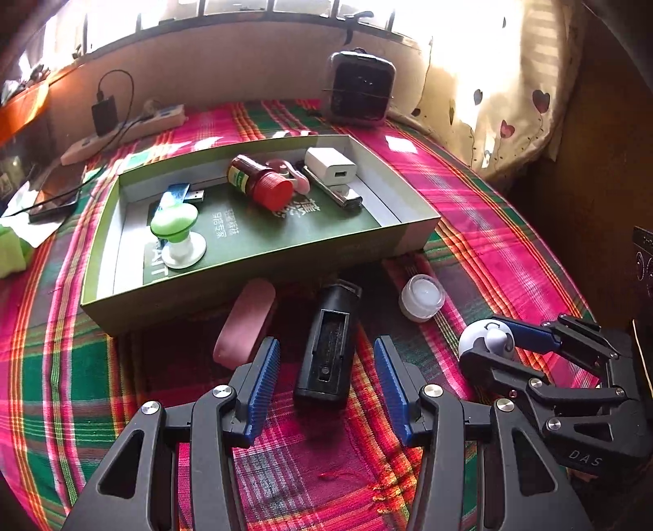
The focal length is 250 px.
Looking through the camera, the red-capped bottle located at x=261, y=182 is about 7 in away.
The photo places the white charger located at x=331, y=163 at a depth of 8 in.
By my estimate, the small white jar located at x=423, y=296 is 6 in from the camera.
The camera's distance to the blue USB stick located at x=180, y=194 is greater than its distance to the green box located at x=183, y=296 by 2 in.
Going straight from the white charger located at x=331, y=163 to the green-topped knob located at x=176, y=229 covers 5 in.
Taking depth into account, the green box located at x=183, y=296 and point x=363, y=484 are 5 in apart.
